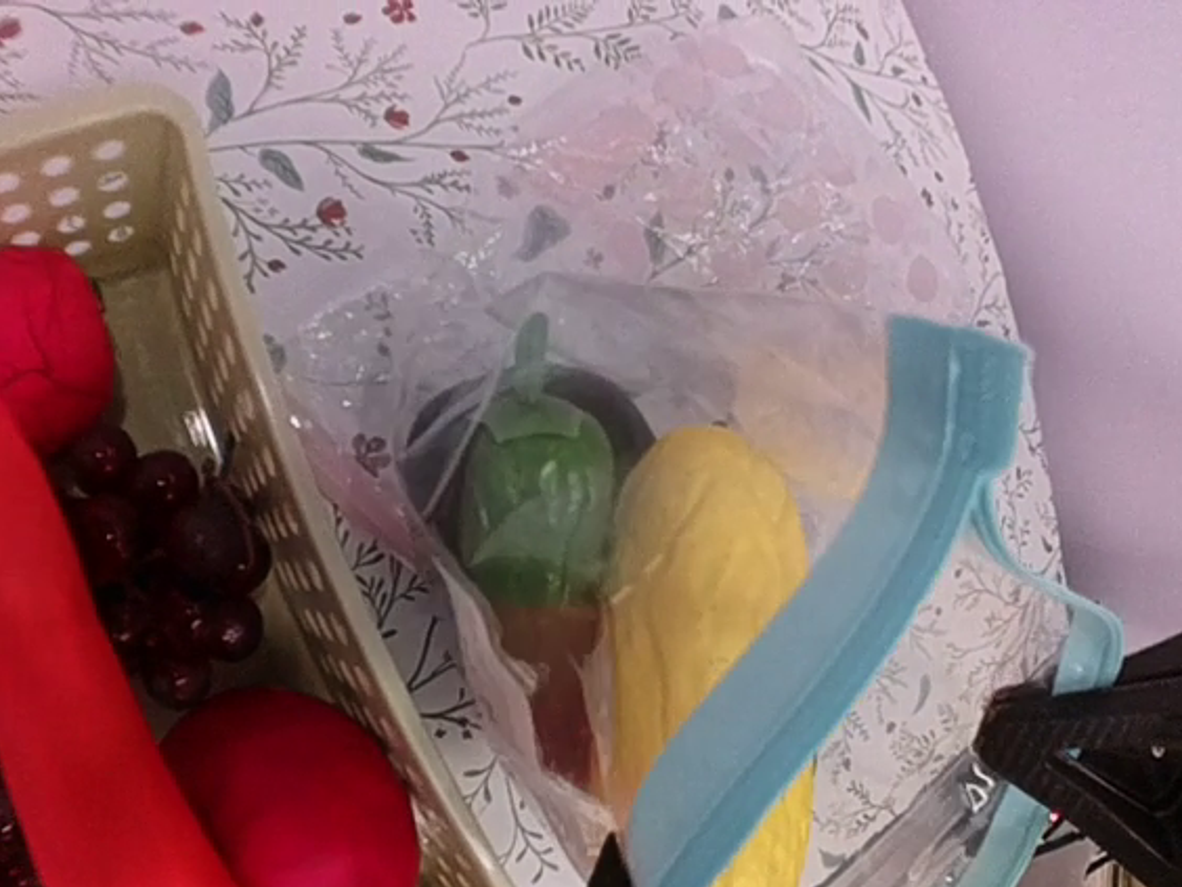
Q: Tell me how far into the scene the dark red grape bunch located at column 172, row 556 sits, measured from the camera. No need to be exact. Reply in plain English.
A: Measured from the camera, the dark red grape bunch located at column 172, row 556 is 6 in away.
